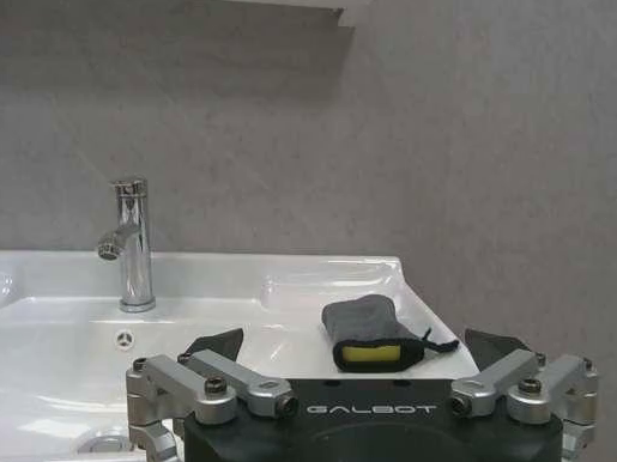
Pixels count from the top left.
Between the surface at (319,256) and the surface at (113,250), the nearer to the camera turns out to be the surface at (113,250).
Between the surface at (96,460) and the surface at (114,129), the nearer to the camera turns out to be the surface at (96,460).
Along the camera's viewing axis, the surface at (593,175) is 0.791 m out.
The surface at (17,232) has a depth from the camera of 0.744 m.
The surface at (284,272) appears at a camera distance of 0.746 m.
